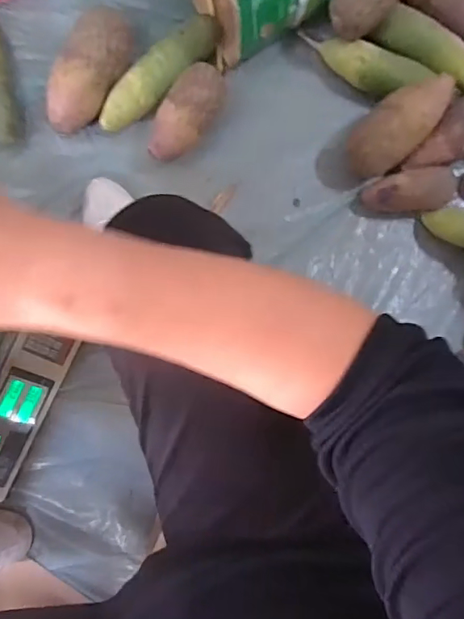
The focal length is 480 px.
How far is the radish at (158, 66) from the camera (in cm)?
70.4
